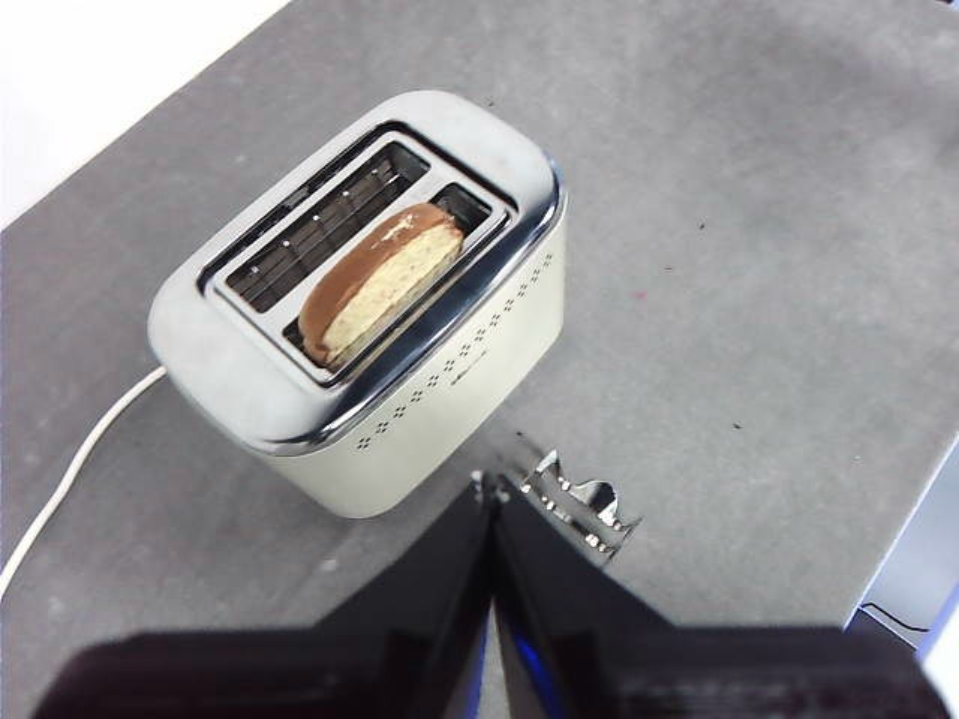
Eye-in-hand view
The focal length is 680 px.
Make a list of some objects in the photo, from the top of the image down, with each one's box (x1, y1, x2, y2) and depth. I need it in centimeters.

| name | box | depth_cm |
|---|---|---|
| cream toaster | [148, 91, 566, 517] | 37.8 |
| bread slice | [298, 204, 463, 370] | 35.5 |

